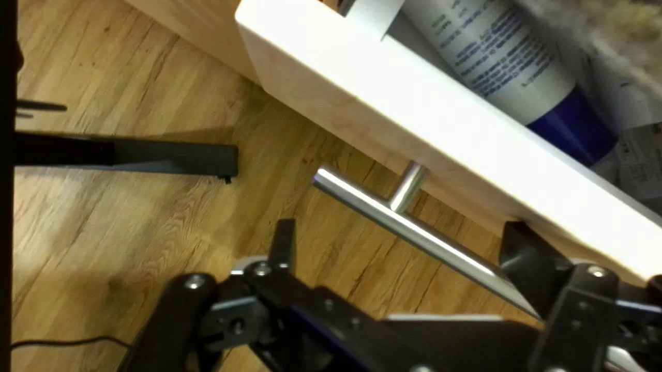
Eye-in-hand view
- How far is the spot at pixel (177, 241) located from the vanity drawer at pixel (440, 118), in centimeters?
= 86.2
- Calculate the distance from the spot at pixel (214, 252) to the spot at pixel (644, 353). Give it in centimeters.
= 86.6
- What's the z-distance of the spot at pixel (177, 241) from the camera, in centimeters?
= 88.4
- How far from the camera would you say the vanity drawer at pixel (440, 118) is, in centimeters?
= 13.4
